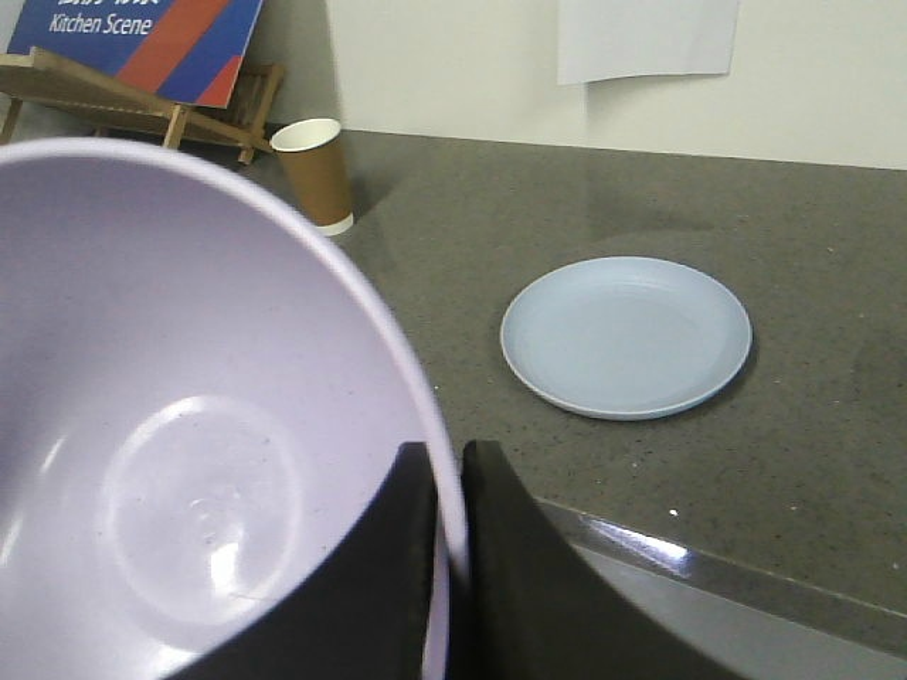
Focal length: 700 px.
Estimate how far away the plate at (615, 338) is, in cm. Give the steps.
Actual span ≈ 22.6 cm
Edge pixels: (500, 338), (751, 338)
Span in the image = 751 - 500 = 251 px
Distance = focal length * actual span / span in the image = 700 * 22.6 / 251 = 63.0 cm
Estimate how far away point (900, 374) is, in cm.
60.7
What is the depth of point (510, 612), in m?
0.070
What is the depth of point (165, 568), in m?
0.162
